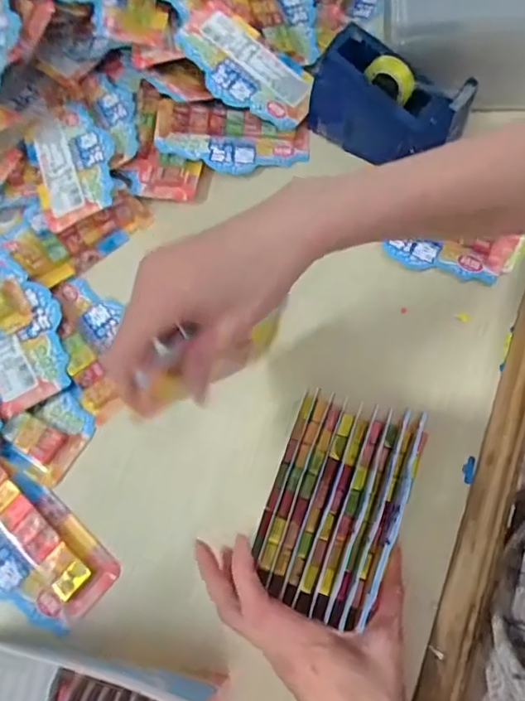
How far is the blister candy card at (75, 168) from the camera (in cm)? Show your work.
Edges: (67, 104), (67, 228)
Actual size ≈ 11.6 cm
Apparent size = 228 - 104 = 124 px
Focal length ≈ 540 px
Distance = focal length · actual size / apparent size = 540 · 11.6 / 124 = 50.5 cm
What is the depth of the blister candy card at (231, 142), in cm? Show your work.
Edges: (155, 118), (307, 160)
Actual size ≈ 14.8 cm
Apparent size = √((307 - 155)² + (160 - 118)²) = 158 px
Distance = focal length · actual size / apparent size = 540 · 14.8 / 158 = 50.6 cm
